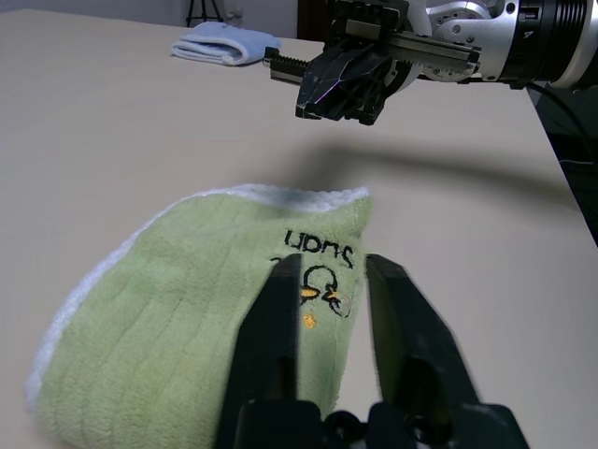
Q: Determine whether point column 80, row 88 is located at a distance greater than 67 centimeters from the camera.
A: No
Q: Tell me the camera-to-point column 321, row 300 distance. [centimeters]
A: 20.1 centimeters
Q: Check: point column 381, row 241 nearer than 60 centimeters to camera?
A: Yes
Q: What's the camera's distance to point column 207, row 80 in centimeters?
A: 54.7 centimeters
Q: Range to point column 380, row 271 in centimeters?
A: 10.6 centimeters
